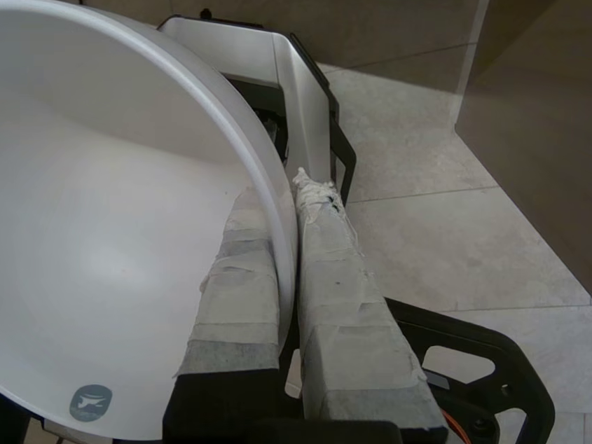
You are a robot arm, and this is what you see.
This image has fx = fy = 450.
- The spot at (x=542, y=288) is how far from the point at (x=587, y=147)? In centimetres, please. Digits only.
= 89.2
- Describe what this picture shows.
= Two gripper fingers wrapped in pale tape are on either side of the rim of a large white rounded container, with a silver and black frame and a tiled floor around it.
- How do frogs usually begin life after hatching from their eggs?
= Most frogs begin life as tadpoles that live in water.
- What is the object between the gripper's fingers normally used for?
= holding things or liquids
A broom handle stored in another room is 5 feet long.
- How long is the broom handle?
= 5 feet
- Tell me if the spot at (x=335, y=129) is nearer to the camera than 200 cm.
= Yes
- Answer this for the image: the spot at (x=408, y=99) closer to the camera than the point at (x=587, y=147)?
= No
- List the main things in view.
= white rounded container, taped gripper fingers, silver and black frame, tiled floor, brown panel
